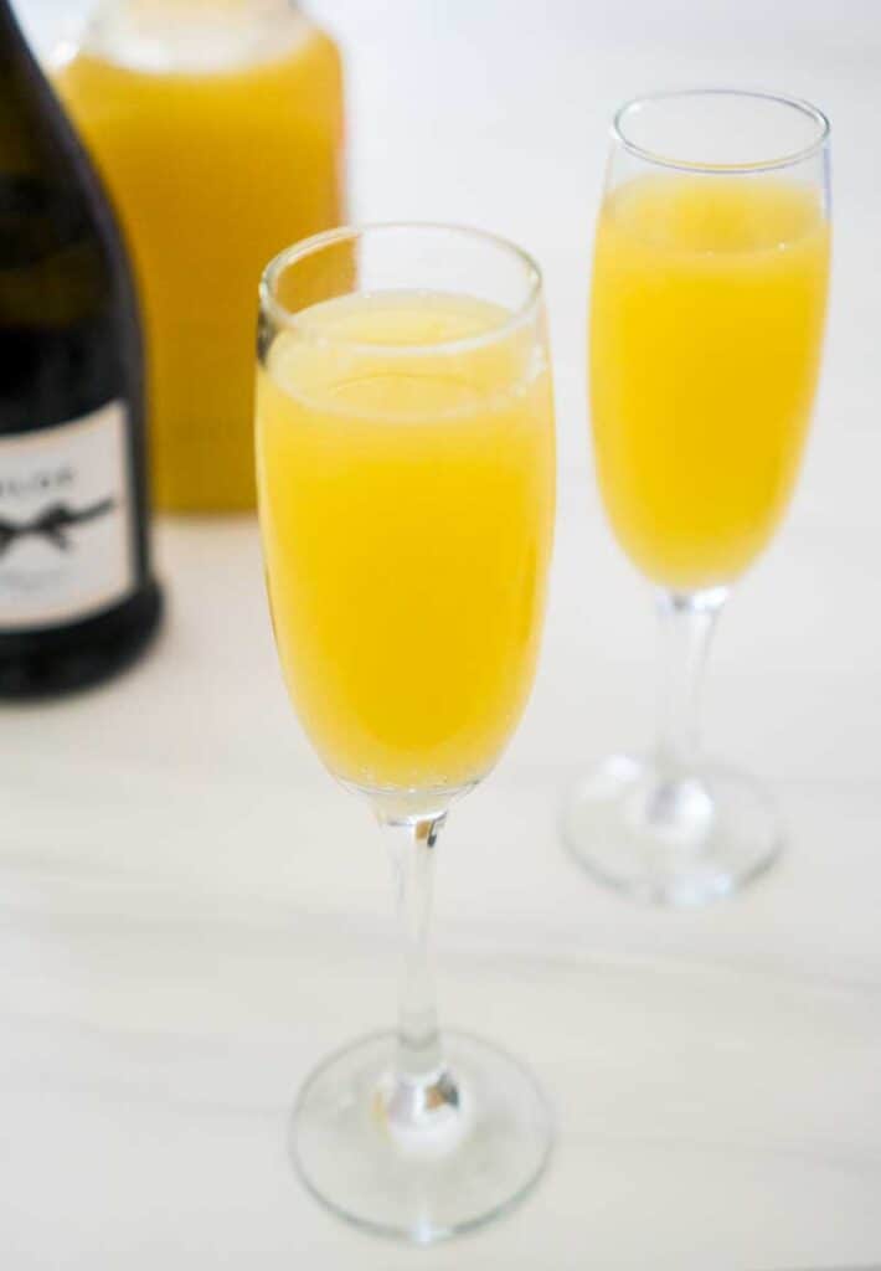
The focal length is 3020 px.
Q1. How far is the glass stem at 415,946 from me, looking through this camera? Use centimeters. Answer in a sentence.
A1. The camera is separated from the glass stem at 415,946 by 67.4 centimeters.

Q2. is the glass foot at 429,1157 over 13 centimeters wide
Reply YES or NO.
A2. NO

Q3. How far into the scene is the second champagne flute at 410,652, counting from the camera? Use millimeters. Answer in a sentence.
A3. From where the picture was taken, the second champagne flute at 410,652 is about 609 millimeters away.

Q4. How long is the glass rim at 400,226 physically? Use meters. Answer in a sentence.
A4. Along its longest axis, the glass rim at 400,226 measures 0.057 meters.

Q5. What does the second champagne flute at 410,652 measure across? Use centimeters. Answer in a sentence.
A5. The physical width of the second champagne flute at 410,652 comes out to 5.1 centimeters.

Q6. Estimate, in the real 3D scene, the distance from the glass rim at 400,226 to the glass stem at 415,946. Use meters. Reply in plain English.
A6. Straight-line distance, the glass rim at 400,226 to the glass stem at 415,946: 0.160 meters.

